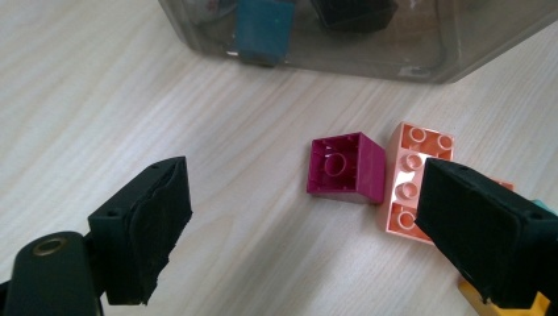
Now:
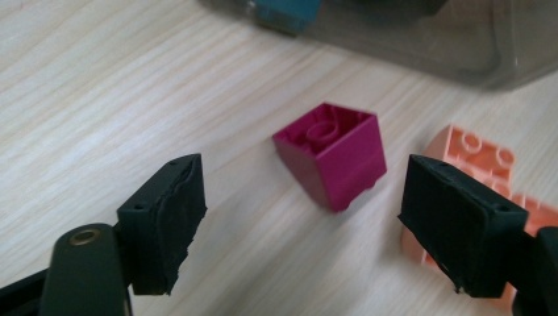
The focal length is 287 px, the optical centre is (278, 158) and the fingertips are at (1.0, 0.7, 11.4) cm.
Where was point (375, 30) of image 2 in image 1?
[338, 48]
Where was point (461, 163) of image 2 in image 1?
[411, 152]
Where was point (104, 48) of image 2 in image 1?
[128, 101]
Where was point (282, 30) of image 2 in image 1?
[261, 64]
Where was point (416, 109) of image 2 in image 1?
[379, 109]
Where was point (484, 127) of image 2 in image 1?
[437, 114]
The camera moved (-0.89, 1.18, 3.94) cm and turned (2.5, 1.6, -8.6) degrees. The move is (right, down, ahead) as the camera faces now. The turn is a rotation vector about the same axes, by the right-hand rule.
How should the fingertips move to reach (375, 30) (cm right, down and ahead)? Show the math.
Same point in image 1: (338, 48)
Lens distortion: small
With the camera's turn undone = (338, 48) rotated by (-2.5, -1.6, 8.6) degrees = (343, 72)
Parallax in y = 72 − 30 = 42 px
Pixels from centre = 72 − 158 = -86 px
Depth = (focal length × move down − pixels from centre × move ahead) / parallax = (287 × 1.18 − (-86) × 3.94) / 42 = (338.66 − (-338.84)) / 42 = 677.5 / 42 = 16.1 cm
Right of the camera = (x − centre x) × depth / focal length = (375 − 278) × 16.1 / 287 = 5.4 cm
Down from the camera = (y − centre y) × depth / focal length = (30 − 158) × 16.1 / 287 = -7.2 cm
From the fingertips = (right, down, depth) − fingertips = (5.4, -7.2, 16.1) − (1.0, 0.7, 11.4) = (4.4, -7.9, 4.7) cm
Would the fingertips close on that exact spot? no
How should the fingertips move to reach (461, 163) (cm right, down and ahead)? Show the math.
Same point in image 1: (411, 152)
Lens distortion: small
With the camera's turn undone = (411, 152) rotated by (-2.5, -1.6, 8.6) degrees = (400, 184)
Parallax in x = 400 − 461 = -61 px
Pixels from centre = 400 − 278 = 122 px
Depth = (focal length × move right − pixels from centre × move ahead) / parallax = (287 × (-0.89) − 122 × 3.94) / (-61) = (-255.43 − 480.68) / (-61) = -736.11 / (-61) = 12.1 cm
Right of the camera = (x − centre x) × depth / focal length = (461 − 278) × 12.1 / 287 = 7.7 cm
Down from the camera = (y − centre y) × depth / focal length = (163 − 158) × 12.1 / 287 = 0.2 cm
From the fingertips = (right, down, depth) − fingertips = (7.7, 0.2, 12.1) − (1.0, 0.7, 11.4) = (6.7, -0.5, 0.7) cm
Would the fingertips close on that exact spot? no
